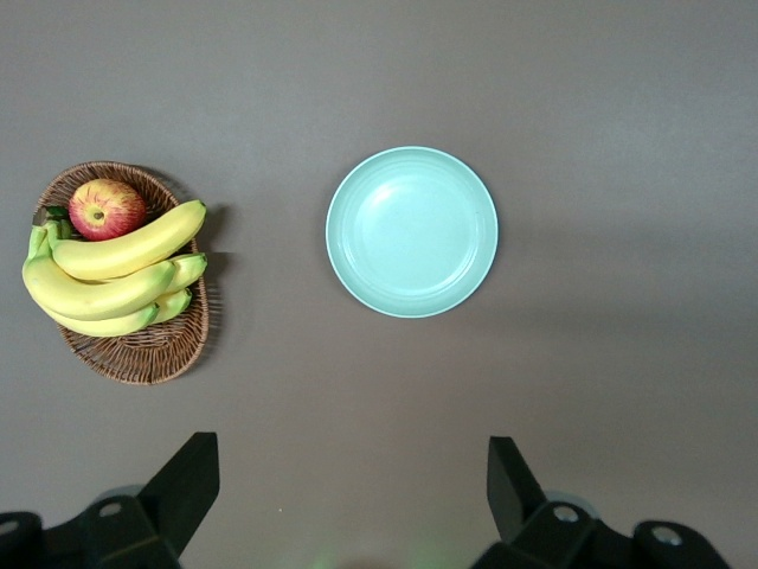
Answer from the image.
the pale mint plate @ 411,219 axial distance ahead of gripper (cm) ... 39.4
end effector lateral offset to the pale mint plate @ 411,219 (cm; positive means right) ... +4.4
